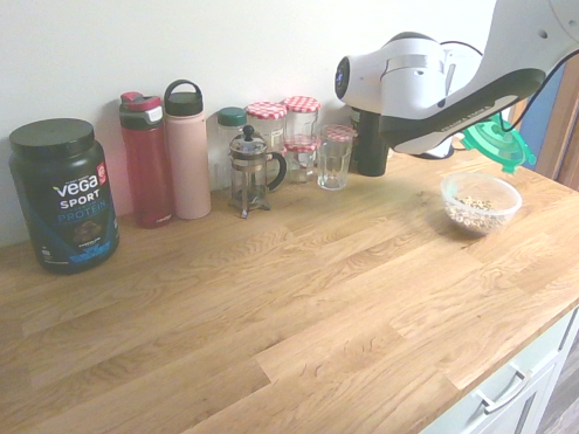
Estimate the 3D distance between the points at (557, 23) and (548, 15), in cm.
1.2
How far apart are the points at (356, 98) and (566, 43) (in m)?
0.33
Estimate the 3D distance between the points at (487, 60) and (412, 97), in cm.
13.8
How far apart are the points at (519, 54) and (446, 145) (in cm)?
36.9
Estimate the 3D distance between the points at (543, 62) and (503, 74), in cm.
4.1
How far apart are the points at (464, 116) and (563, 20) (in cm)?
15.5
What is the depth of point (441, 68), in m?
0.67
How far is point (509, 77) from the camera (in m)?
0.51
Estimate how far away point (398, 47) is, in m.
0.67
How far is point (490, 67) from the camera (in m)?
0.52
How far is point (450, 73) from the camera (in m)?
0.81
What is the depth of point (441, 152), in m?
0.86
